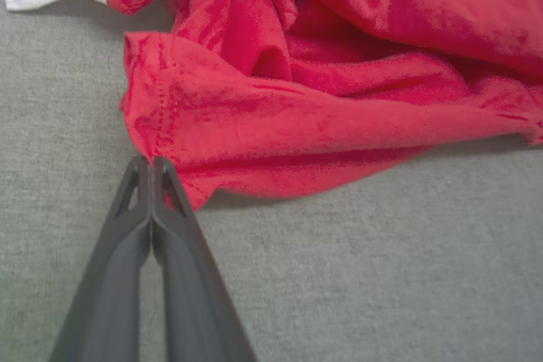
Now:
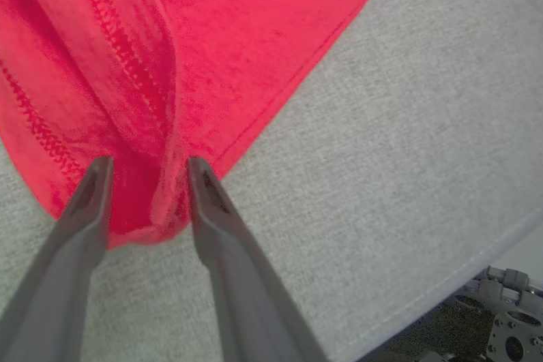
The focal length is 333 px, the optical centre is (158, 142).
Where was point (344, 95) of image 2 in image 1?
[508, 291]
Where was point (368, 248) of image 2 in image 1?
out of view
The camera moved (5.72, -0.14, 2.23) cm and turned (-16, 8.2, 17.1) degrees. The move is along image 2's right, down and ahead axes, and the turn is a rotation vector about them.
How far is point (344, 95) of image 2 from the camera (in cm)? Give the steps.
Same point in image 1: (508, 291)
Lens distortion: too large to triangulate
Depth by eye: about 13.8 cm
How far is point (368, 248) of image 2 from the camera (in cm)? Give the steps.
Same point in image 1: out of view, so can't triangulate
Depth by eye: about 12.6 cm
